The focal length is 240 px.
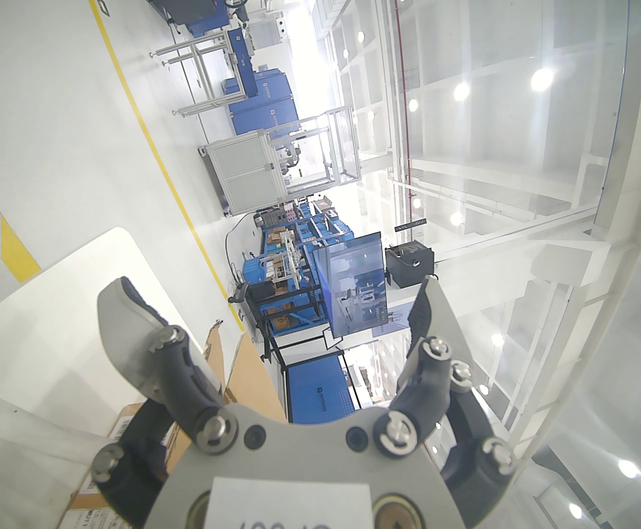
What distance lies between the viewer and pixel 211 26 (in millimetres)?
3646

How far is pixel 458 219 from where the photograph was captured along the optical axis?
5.249 metres

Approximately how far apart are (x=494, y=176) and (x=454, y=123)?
4.783 ft

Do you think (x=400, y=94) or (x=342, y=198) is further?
(x=342, y=198)

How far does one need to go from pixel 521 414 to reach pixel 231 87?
936.3cm

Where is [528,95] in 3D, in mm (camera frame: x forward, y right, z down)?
(3234, 3312, -2578)

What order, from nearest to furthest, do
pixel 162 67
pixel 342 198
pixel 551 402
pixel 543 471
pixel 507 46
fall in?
pixel 162 67
pixel 507 46
pixel 551 402
pixel 543 471
pixel 342 198

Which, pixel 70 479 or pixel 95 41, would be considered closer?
pixel 70 479

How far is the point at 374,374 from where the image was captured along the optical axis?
5.939 metres

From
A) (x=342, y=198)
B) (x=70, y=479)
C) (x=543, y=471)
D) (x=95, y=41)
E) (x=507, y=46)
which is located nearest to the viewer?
(x=70, y=479)

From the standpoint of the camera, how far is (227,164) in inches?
117.28

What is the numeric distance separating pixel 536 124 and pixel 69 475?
17.662ft

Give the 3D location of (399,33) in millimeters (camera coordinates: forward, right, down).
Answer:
(5501, 2305, -5777)

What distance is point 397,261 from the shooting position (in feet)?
12.026

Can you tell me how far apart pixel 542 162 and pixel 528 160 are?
233mm

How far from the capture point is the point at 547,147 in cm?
326.0

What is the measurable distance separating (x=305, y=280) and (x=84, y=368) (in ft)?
10.350

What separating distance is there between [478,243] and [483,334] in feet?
6.933

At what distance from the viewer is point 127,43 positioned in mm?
1707

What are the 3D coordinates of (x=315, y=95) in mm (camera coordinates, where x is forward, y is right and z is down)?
(7512, 288, -5555)

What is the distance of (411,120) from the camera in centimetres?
614.6

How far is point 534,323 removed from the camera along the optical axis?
3.845 metres

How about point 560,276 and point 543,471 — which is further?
point 543,471
